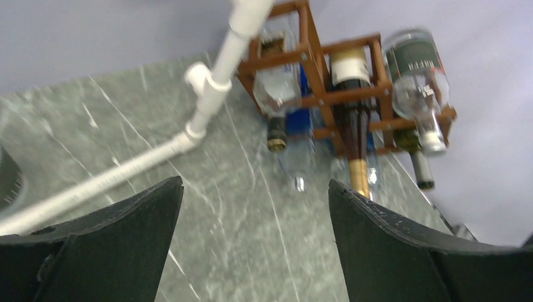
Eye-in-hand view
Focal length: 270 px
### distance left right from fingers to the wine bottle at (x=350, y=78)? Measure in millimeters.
157 millimeters to the right

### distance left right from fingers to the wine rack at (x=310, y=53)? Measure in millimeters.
66 millimeters to the right

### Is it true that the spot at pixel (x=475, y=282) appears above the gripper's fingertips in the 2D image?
no

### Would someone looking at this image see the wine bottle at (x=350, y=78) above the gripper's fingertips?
yes

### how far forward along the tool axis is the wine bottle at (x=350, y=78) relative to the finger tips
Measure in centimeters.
33.9 centimeters

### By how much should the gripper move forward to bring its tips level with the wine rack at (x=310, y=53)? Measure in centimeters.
26.9 centimeters

